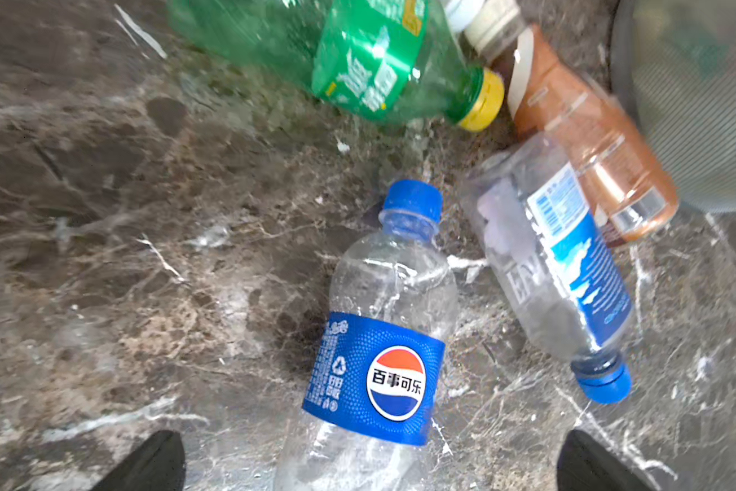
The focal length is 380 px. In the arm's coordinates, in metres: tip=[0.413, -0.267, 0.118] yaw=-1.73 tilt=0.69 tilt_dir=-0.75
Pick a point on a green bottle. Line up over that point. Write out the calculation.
Green bottle: pixel (285, 0)
Spot straight below the gripper: (276, 366)
Offset right in the picture ~ -0.011 m (as if seen from straight overhead; perspective puts the point's pixel right of the landing spot)
Offset up in the picture ~ 0.142 m
Picture right, in the arm's axes = (cos(yaw), sin(yaw)) = (cos(-1.73), sin(-1.73)) = (-0.159, -0.987)
Picture up, in the arm's axes = (-sin(yaw), cos(yaw)) = (0.987, -0.159)
Move = offset right * picture right + offset up * picture up = -0.011 * (-0.159, -0.987) + 0.142 * (0.987, -0.159) = (0.142, -0.012) m
Target = tip + move = (0.413, -0.267) + (0.142, -0.012) = (0.555, -0.279) m
Length of the move = sqrt(0.142**2 + (-0.012)**2) = 0.143 m
Lined up before the move (within 0.02 m)? 0.143 >= 0.02, so no
